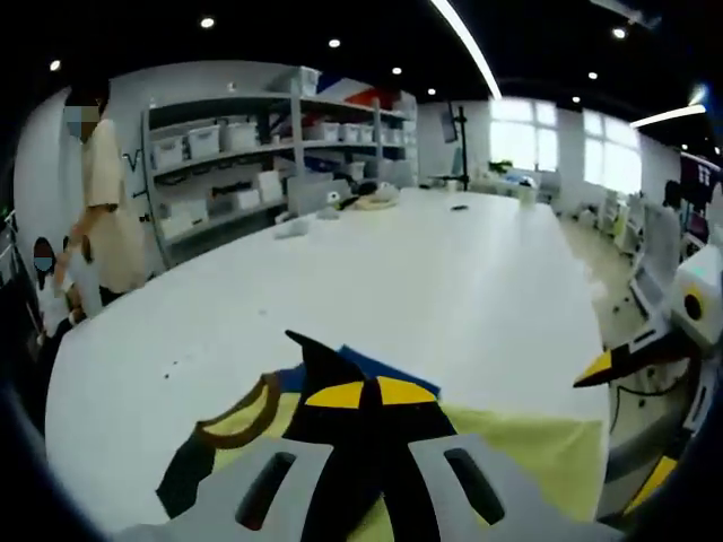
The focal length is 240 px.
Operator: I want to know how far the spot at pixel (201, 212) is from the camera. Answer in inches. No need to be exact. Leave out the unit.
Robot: 68
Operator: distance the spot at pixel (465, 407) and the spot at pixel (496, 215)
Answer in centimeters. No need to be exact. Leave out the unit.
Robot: 99
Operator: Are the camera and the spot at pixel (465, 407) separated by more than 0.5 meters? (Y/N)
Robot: N
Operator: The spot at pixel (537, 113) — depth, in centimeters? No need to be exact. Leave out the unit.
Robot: 351
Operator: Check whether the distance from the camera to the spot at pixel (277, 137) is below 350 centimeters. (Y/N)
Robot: Y
